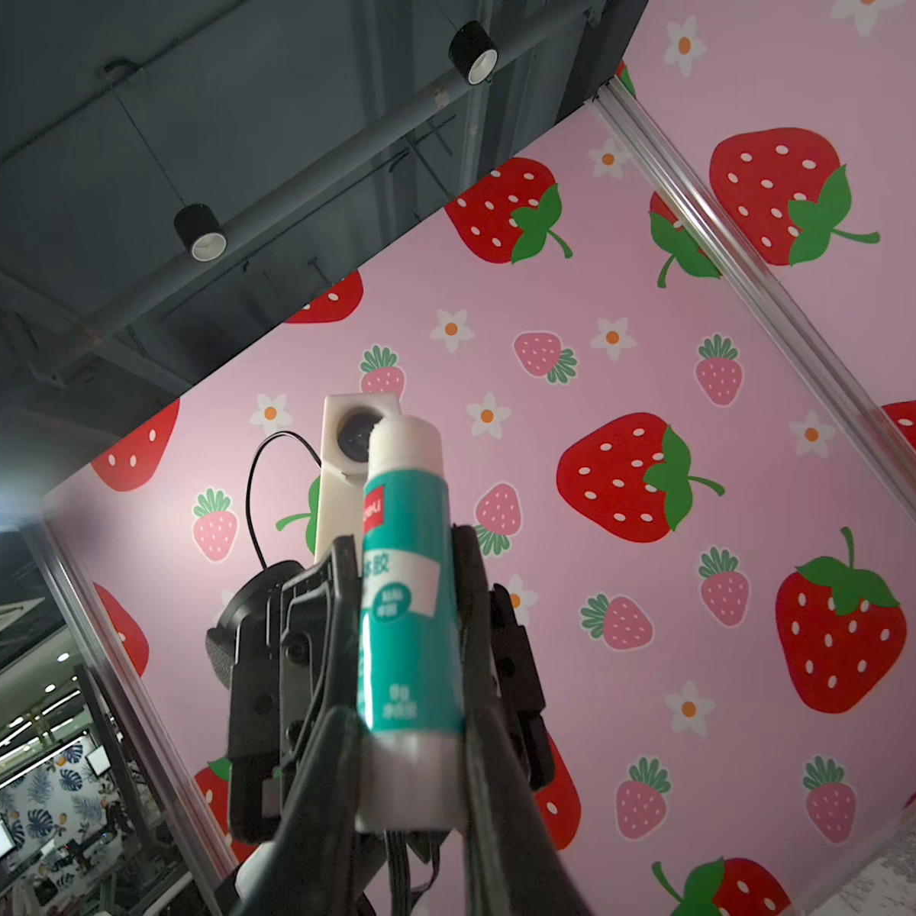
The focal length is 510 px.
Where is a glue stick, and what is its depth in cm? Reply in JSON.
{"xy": [410, 688], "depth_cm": 8.6}
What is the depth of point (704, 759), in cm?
65.1
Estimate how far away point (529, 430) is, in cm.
71.1
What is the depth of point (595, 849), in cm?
64.1
